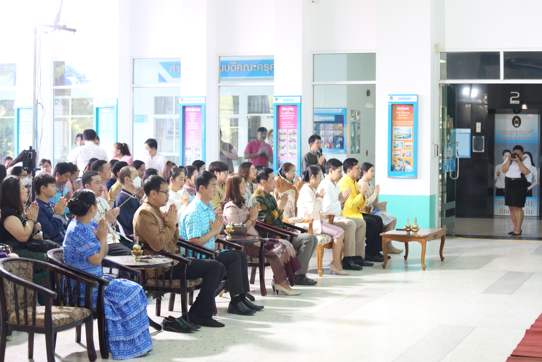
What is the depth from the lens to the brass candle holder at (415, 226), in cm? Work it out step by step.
Opposite edges: (415, 217), (416, 235)
Physical size across the line of sight: about 22.2 cm
Size in the image = sqrt((416 - 415)^2 + (235 - 217)^2) = 18 px
Focal length: about 600 px
Depth = focal length * physical size / size in the image = 600 * 22.2 / 18 = 740.0 cm
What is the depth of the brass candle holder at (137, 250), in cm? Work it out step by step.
Opposite edges: (136, 236), (138, 261)
Physical size across the line of sight: about 18.3 cm
Size in the image = sqrt((138 - 136)^2 + (261 - 236)^2) = 25 px
Depth = focal length * physical size / size in the image = 600 * 18.3 / 25 = 439.2 cm
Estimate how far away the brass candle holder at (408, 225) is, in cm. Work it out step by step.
Opposite edges: (408, 218), (407, 234)
Physical size across the line of sight: about 20.9 cm
Size in the image = sqrt((408 - 407)^2 + (234 - 218)^2) = 16 px
Depth = focal length * physical size / size in the image = 600 * 20.9 / 16 = 783.8 cm
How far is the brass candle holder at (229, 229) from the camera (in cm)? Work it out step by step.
Opposite edges: (229, 219), (229, 240)
Physical size across the line of sight: about 20.5 cm
Size in the image = 240 - 219 = 21 px
Depth = focal length * physical size / size in the image = 600 * 20.5 / 21 = 585.7 cm
